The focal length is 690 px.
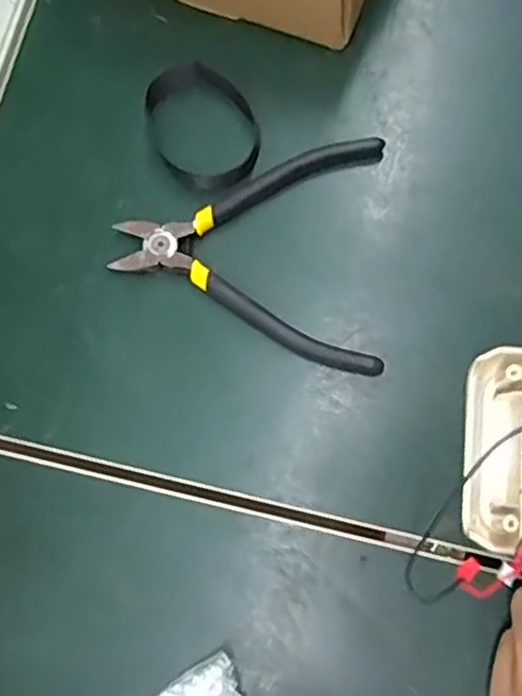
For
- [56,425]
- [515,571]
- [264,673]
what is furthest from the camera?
[56,425]

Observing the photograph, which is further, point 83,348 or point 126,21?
point 126,21

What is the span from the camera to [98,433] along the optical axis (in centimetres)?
35.0

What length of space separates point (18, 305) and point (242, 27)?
198 millimetres

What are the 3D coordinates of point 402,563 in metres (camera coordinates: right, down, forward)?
(0.068, 0.103, 0.322)

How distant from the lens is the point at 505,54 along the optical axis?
1.251 ft

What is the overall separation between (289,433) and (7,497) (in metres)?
0.142

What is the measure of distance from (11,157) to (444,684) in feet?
1.135

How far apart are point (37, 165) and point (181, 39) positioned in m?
0.107

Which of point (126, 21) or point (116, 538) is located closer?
point (116, 538)

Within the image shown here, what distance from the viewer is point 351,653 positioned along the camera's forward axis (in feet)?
1.033

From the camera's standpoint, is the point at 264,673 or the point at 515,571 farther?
the point at 264,673

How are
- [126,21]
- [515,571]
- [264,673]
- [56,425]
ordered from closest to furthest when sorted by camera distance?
[515,571] → [264,673] → [56,425] → [126,21]

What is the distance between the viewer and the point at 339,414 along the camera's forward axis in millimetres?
342

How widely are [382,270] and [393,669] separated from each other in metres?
0.193

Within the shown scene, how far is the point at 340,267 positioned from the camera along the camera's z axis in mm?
356

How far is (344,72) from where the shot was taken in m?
0.383

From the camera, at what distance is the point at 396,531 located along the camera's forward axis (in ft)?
1.067

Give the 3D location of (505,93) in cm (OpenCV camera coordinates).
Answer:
(13.7, -14.2, 37.5)

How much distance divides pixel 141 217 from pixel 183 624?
207 mm

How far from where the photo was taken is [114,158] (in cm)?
38.0

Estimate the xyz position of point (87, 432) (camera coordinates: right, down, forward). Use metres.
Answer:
(-0.086, 0.042, 0.351)

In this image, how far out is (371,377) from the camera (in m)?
0.342
